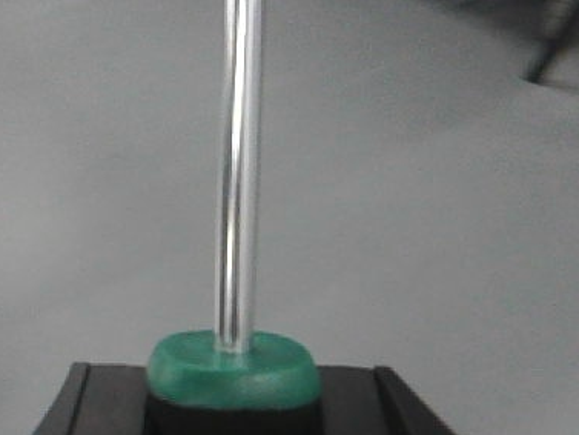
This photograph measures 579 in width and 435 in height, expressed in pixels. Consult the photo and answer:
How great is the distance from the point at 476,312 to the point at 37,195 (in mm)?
1085

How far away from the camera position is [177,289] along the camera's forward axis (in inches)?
65.52

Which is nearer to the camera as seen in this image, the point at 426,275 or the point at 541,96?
the point at 426,275

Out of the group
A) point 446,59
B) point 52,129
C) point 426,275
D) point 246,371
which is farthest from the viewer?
point 446,59

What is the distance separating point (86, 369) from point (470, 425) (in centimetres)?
142.1

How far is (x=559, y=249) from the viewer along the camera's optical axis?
1.812m

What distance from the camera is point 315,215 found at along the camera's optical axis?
1.882 meters

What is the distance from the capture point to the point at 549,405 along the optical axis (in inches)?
58.34

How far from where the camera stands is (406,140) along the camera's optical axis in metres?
2.141

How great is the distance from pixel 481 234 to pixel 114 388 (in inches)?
71.09

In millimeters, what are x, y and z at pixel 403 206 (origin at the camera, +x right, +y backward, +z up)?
(281, -1922, 27)

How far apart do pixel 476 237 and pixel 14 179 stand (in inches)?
45.76

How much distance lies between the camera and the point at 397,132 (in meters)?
2.166

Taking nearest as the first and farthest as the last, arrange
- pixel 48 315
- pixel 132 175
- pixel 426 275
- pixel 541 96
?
pixel 48 315, pixel 426 275, pixel 132 175, pixel 541 96

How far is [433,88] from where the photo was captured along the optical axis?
7.698 ft

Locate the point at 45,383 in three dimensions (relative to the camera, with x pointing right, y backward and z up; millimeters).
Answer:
(-477, -1466, -325)

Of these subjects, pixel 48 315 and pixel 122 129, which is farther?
pixel 122 129

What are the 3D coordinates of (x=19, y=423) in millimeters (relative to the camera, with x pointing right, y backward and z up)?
(-503, -1397, -384)

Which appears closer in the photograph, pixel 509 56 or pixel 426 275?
pixel 426 275

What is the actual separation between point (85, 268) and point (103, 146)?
0.462m

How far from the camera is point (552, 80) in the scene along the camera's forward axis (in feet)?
7.818

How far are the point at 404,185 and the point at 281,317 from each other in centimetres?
56.2

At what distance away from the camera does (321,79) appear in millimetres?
2380
